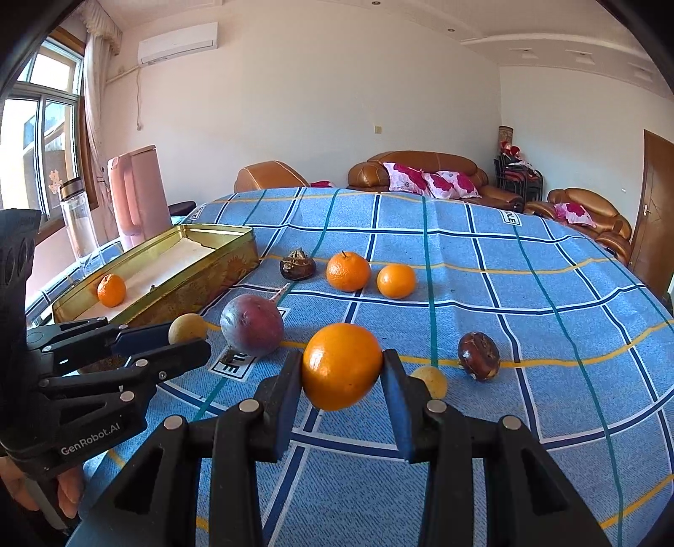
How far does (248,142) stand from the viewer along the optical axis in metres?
2.087

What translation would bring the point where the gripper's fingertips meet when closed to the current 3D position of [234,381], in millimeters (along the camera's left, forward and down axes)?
(82, 47, 33)

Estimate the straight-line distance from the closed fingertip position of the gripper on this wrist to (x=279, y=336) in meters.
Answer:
0.077

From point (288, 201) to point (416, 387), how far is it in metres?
0.436

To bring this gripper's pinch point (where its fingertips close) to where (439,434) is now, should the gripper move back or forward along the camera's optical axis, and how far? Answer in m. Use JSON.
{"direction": "back", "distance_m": 0.065}

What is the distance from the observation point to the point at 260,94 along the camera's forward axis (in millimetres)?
1869

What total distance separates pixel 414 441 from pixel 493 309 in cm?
22.2

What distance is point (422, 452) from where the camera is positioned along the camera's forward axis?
0.062m

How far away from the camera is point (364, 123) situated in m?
2.415

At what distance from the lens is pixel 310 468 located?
0.395 feet

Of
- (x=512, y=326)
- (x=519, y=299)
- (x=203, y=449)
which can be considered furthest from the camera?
(x=519, y=299)

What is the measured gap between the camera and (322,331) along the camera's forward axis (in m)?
0.114

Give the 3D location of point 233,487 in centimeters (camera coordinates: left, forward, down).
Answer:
(2.5, 4.4, 4.6)

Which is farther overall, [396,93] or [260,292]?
[396,93]

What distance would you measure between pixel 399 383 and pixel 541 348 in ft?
0.611

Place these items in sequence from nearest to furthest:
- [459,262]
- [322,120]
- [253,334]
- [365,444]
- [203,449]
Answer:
1. [203,449]
2. [365,444]
3. [253,334]
4. [459,262]
5. [322,120]

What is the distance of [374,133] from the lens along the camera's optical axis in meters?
2.507

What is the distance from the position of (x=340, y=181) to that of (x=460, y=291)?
2.662 metres

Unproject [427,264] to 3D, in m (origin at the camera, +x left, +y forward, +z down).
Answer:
(-0.112, 0.316, -0.032)

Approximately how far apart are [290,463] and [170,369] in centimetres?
8.5

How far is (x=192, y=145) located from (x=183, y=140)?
11.8 centimetres

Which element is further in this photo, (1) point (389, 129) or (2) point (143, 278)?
(1) point (389, 129)

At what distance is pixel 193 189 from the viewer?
6.833ft

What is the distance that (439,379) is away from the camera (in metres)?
0.150

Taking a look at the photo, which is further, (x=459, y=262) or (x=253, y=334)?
(x=459, y=262)

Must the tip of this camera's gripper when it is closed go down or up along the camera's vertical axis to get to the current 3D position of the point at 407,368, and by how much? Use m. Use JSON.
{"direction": "down", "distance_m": 0.022}

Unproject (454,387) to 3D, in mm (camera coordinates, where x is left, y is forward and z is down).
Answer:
(-82, 163, 70)
